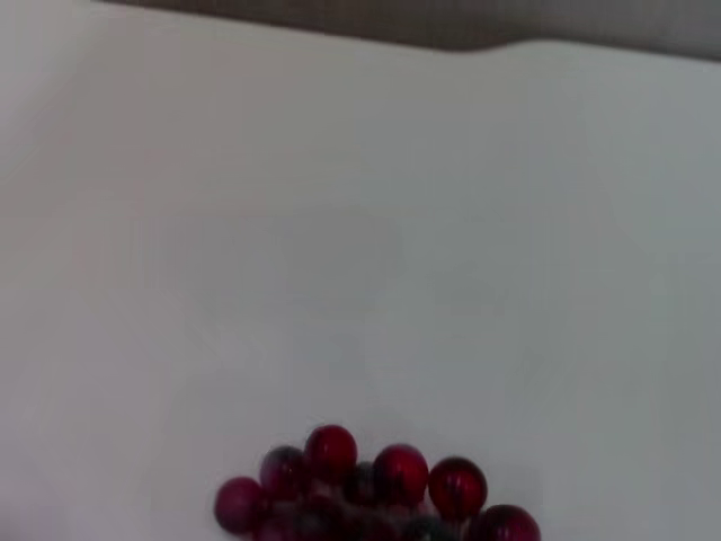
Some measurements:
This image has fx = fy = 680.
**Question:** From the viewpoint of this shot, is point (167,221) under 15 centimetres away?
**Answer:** Nope.

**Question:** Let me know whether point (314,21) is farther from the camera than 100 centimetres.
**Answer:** Nope.

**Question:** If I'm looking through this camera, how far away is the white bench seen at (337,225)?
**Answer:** 33.4 centimetres.

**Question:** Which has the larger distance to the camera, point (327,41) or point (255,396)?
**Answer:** Point (327,41).

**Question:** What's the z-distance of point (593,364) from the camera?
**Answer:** 28.5 centimetres.

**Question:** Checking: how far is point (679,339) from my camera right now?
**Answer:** 29.2 centimetres.

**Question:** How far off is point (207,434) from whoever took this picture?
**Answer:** 27.0 centimetres.

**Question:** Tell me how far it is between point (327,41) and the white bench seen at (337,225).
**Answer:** 14.8 centimetres.

